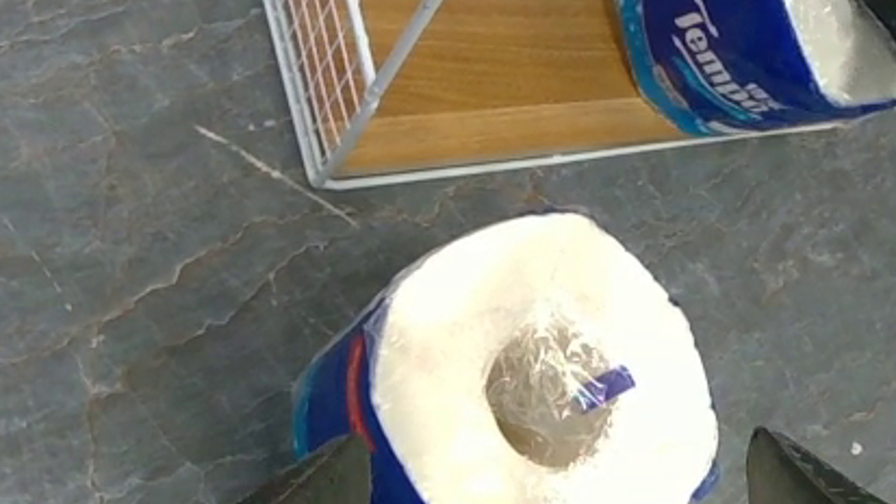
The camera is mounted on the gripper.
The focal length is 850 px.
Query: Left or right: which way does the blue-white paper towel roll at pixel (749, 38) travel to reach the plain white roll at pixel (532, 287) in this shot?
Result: left
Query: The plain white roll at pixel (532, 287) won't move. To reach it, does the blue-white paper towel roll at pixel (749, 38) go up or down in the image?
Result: down
